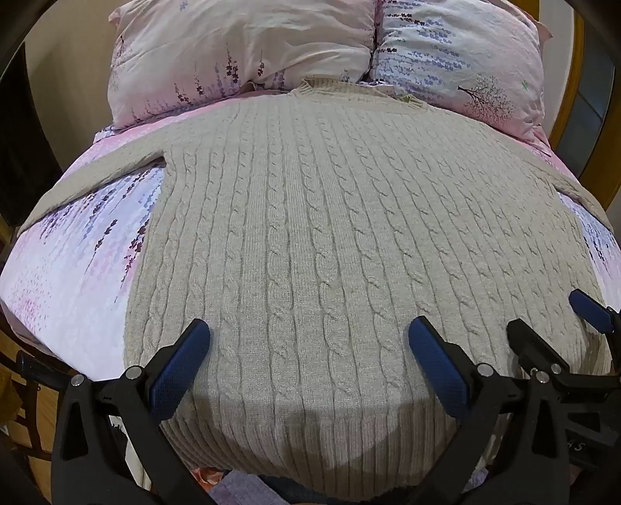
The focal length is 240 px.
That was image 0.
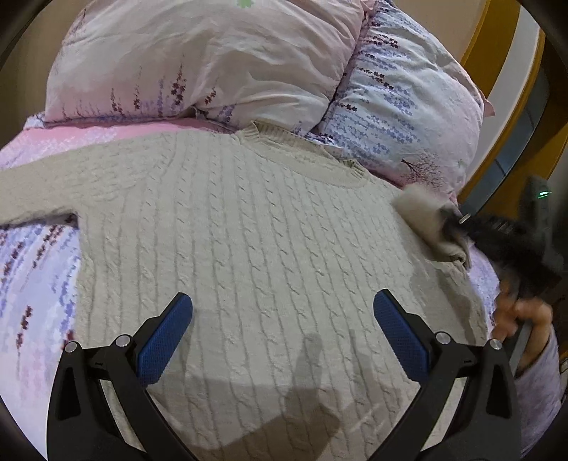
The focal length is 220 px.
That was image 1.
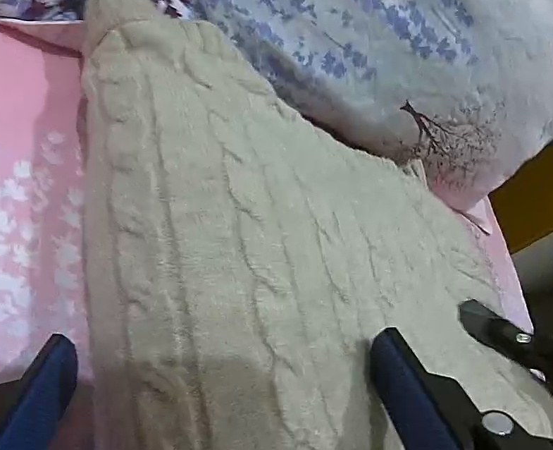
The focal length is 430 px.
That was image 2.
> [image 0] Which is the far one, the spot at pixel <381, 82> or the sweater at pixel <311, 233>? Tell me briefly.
Probably the spot at pixel <381, 82>.
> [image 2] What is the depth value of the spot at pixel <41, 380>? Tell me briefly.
I'd say 8.4 cm.
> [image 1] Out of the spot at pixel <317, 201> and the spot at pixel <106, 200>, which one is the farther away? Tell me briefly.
The spot at pixel <317, 201>, it's more distant.
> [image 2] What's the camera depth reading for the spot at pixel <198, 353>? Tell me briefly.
About 10.4 cm from the camera.
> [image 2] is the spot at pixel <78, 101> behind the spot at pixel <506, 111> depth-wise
No
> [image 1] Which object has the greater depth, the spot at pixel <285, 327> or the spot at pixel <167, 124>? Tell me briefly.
The spot at pixel <167, 124> is deeper.
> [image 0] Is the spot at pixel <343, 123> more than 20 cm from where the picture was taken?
Yes
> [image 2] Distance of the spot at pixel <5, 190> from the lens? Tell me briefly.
It's 11.6 cm away.
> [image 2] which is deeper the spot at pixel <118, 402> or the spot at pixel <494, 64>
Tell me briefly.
The spot at pixel <494, 64> is the farther one.
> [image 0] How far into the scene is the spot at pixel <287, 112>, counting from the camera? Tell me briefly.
Somewhere near 26.4 cm.
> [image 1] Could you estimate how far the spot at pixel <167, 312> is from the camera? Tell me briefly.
Close to 8.3 cm.
